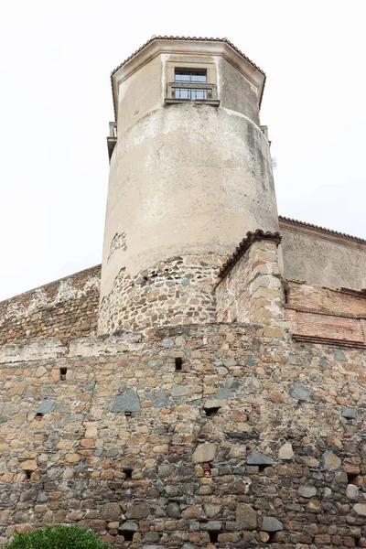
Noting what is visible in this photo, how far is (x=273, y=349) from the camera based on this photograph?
8.73 meters

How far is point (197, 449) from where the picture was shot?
7.98 metres

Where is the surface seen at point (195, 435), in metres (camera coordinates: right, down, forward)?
(0.17, 2.20, 8.09)

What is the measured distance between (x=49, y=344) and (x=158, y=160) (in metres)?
5.51

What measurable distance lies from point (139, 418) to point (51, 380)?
1651 millimetres

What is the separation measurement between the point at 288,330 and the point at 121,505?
3.43 metres

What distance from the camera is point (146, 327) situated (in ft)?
37.9

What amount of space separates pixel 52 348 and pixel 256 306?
3.31 m

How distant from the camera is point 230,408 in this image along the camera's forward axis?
8.20m

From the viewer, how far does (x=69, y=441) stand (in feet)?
27.8

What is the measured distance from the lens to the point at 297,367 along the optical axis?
8641 mm

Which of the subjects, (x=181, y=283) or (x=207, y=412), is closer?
(x=207, y=412)

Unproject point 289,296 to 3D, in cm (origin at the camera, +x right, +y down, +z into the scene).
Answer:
(175, 37, 977)

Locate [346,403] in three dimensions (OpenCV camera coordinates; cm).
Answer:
(235, 185, 856)

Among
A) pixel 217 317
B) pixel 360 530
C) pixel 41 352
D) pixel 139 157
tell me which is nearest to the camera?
pixel 360 530

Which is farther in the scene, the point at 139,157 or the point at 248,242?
the point at 139,157

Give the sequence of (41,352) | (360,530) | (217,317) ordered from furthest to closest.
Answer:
(217,317) > (41,352) > (360,530)

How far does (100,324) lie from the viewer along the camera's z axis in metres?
13.0

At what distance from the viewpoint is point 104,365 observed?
29.9 ft

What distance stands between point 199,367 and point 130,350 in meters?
1.17

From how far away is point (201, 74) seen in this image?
14.8 metres

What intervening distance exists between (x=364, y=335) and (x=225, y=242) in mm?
3921

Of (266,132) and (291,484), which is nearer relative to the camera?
(291,484)
